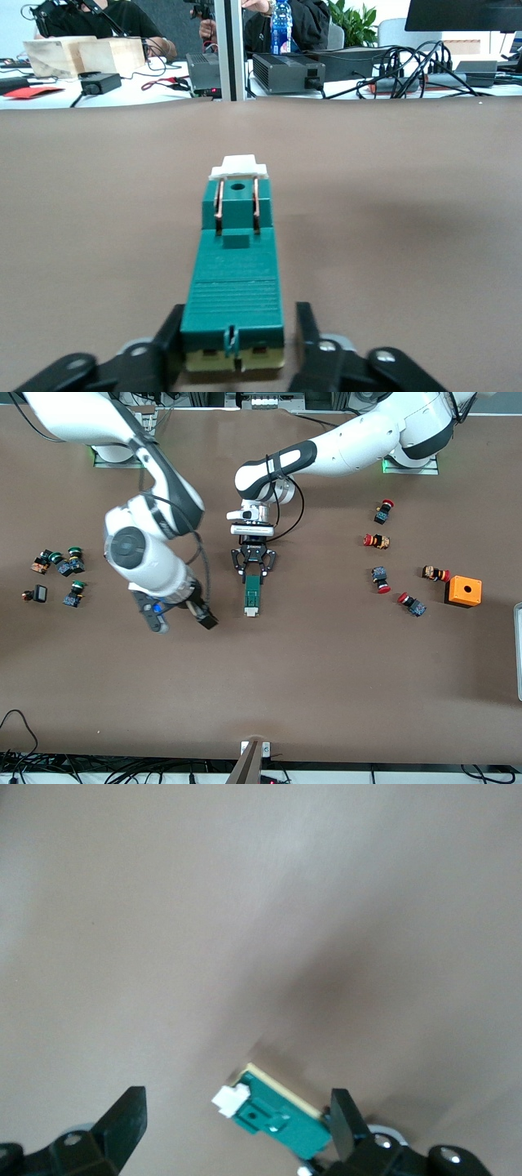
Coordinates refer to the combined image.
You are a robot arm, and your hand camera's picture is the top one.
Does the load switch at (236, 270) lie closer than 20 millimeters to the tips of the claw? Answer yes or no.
No.
